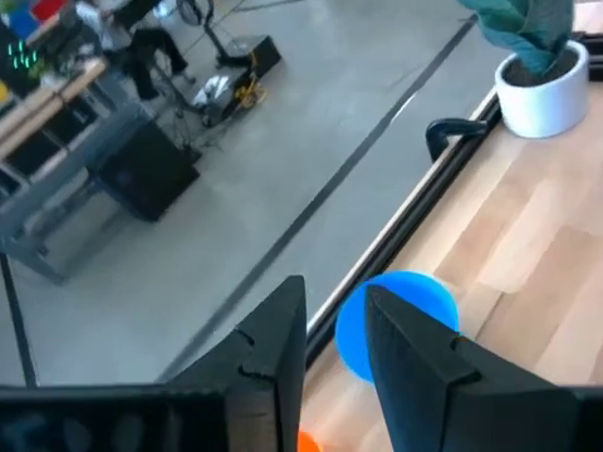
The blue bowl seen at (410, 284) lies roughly 331 mm from the fingertips.
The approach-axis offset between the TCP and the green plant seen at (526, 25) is 366 mm.
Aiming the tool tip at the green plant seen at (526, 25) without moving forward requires 225 mm to the right and 112 mm up.
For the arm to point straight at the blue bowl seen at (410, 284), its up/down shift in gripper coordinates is 141 mm down.
